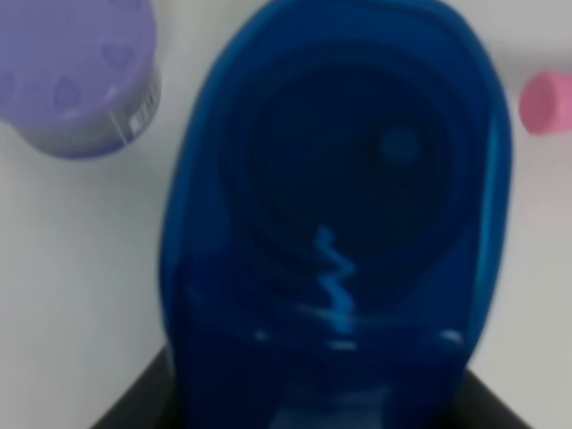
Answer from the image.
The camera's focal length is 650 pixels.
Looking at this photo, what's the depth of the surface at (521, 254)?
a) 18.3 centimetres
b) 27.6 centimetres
b) 27.6 centimetres
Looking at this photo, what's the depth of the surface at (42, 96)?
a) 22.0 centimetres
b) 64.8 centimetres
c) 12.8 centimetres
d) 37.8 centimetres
a) 22.0 centimetres
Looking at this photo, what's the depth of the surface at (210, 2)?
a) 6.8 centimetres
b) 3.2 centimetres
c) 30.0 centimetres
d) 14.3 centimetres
c) 30.0 centimetres
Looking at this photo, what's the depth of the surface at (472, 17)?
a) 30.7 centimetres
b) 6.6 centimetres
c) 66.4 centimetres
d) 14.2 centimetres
a) 30.7 centimetres
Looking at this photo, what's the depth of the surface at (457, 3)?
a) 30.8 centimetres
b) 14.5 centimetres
a) 30.8 centimetres
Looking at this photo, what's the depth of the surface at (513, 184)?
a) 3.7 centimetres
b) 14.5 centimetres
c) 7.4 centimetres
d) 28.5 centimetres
d) 28.5 centimetres
